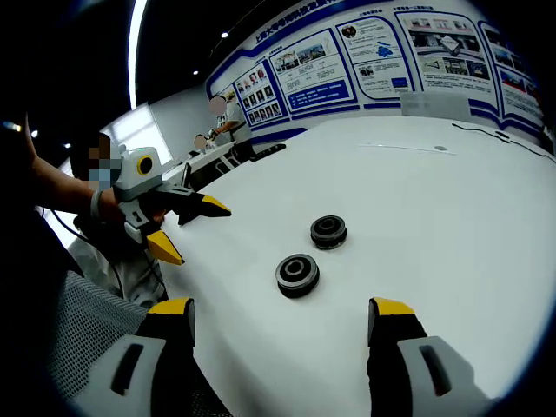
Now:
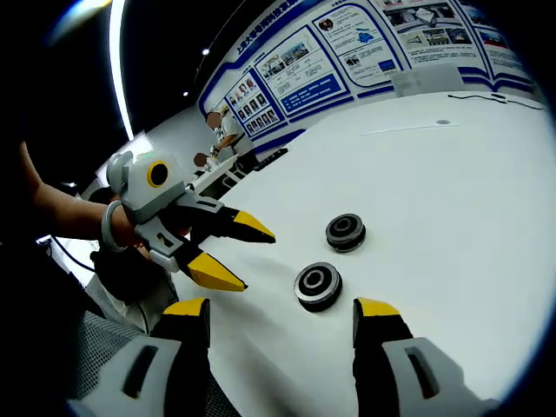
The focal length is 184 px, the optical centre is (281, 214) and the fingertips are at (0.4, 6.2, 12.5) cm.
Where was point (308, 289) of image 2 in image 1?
[289, 276]
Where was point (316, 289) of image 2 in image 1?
[296, 277]
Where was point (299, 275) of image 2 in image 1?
[281, 263]
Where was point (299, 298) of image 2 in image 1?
[279, 283]
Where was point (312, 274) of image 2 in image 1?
[293, 263]
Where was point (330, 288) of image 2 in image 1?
[308, 277]
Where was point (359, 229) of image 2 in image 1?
[341, 230]
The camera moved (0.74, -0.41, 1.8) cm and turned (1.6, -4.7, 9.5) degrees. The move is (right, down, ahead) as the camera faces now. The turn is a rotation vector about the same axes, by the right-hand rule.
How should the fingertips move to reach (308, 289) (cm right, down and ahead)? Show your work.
Same point in image 1: (289, 276)
Lens distortion: too large to triangulate
Depth by eye ≈ 14.5 cm
Right of the camera ≈ 2.3 cm
Down from the camera ≈ 6.3 cm
Offset = (right, down, depth) - fingertips = (2.3, 6.3, 14.5) - (0.4, 6.2, 12.5) = (1.9, 0.1, 2.0) cm
Between the fingers? no
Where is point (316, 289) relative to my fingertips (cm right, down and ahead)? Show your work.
Same point in image 1: (296, 277)
Lens distortion: too large to triangulate
Depth by eye ≈ 14.2 cm
Right of the camera ≈ 2.9 cm
Down from the camera ≈ 6.2 cm
Offset = (right, down, depth) - fingertips = (2.9, 6.2, 14.2) - (0.4, 6.2, 12.5) = (2.5, 0.0, 1.7) cm
Between the fingers? no
